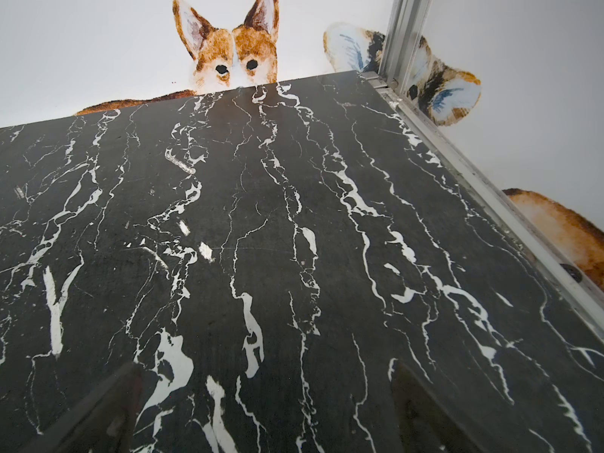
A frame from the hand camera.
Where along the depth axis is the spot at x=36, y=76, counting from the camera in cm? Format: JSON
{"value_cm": 32.3}
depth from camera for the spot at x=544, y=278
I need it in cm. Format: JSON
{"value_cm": 20.1}
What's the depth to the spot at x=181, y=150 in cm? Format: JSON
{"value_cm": 28.3}
